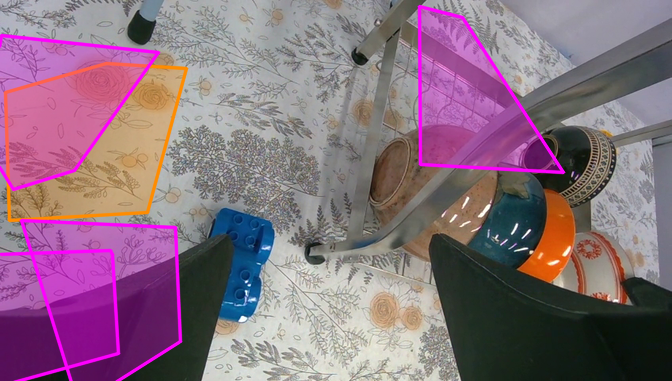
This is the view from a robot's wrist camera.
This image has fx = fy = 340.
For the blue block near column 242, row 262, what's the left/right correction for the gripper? Left 0.082 m.
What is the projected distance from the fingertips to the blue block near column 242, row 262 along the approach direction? Around 0.065 m.
